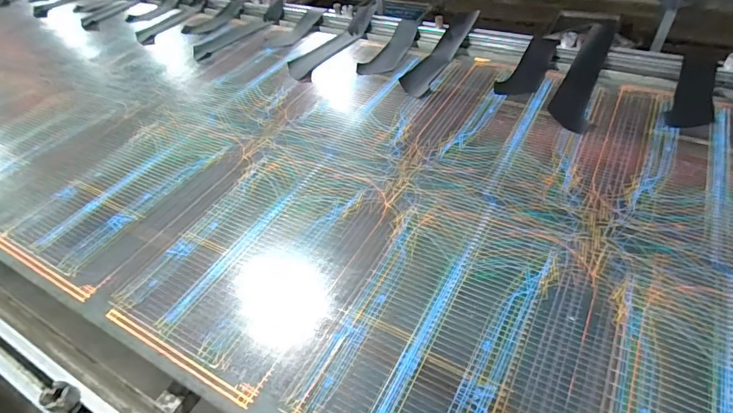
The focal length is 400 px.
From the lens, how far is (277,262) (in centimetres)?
70.4

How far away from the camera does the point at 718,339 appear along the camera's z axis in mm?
513

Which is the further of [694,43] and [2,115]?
[694,43]

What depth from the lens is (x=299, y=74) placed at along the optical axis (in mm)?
1120

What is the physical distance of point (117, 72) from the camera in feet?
3.97

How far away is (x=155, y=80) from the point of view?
46.07 inches

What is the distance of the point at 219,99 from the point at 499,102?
0.71 meters

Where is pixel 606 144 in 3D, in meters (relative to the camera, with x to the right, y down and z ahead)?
(0.503, -0.128, 0.805)

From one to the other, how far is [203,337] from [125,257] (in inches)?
9.62

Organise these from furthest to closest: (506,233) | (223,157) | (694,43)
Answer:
(694,43), (223,157), (506,233)

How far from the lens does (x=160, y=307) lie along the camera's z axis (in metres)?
0.68

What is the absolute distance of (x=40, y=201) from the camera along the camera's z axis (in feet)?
2.89

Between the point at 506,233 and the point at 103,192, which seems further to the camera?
the point at 103,192

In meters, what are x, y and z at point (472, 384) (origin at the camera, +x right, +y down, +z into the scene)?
(0.145, 0.242, 0.524)

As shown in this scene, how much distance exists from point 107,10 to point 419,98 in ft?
4.04

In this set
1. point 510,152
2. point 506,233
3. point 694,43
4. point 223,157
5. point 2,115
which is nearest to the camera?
point 506,233

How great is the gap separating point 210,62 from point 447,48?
0.69 m

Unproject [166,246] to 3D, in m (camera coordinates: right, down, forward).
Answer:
(-0.363, 0.075, 0.754)

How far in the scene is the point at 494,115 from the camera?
91.2 centimetres

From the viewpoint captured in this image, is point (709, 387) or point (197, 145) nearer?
point (709, 387)

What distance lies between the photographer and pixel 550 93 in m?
0.94

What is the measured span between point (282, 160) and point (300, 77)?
33.9cm

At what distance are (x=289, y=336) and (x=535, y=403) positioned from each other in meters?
0.36
